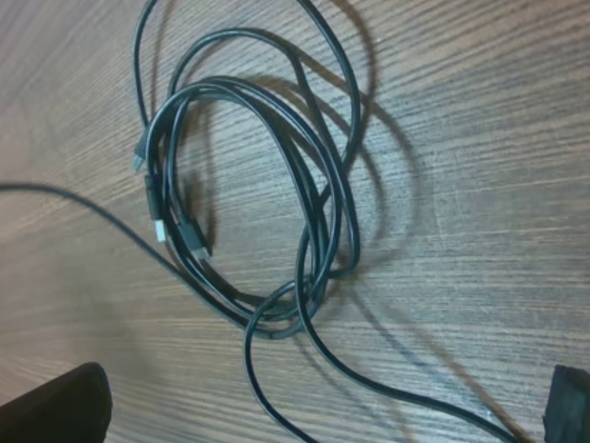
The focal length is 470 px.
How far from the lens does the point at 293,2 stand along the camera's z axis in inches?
7.12

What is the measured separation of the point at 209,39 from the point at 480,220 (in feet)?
0.479

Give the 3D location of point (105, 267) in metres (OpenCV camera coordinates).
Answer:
(-0.131, 0.032, 0.334)

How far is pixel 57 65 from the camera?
0.323 metres

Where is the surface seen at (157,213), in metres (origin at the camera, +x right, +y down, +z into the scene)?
(-0.073, -0.004, 0.255)

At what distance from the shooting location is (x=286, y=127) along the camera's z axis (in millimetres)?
195

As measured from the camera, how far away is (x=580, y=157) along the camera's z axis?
123mm

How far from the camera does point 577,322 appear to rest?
0.431ft

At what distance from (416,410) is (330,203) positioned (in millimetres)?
88

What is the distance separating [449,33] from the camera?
0.466 feet

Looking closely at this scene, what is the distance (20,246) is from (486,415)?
42.4cm

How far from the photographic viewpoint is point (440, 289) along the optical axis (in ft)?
0.528

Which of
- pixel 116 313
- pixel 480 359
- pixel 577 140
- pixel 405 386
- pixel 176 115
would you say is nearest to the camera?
pixel 577 140

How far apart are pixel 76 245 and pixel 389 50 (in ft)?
0.953

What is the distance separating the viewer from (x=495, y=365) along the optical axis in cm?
15.2

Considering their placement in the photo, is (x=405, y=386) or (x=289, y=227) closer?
(x=405, y=386)

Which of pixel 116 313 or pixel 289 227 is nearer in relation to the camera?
pixel 289 227

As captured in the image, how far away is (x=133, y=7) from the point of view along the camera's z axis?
0.829 ft

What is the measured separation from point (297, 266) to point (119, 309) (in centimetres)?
18.9

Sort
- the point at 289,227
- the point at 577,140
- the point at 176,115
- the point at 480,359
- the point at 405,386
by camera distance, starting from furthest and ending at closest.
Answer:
the point at 176,115 → the point at 289,227 → the point at 405,386 → the point at 480,359 → the point at 577,140

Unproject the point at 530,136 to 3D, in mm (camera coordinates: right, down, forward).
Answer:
(70, -25, 131)

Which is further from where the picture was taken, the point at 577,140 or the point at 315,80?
the point at 315,80

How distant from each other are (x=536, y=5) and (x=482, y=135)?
0.039m
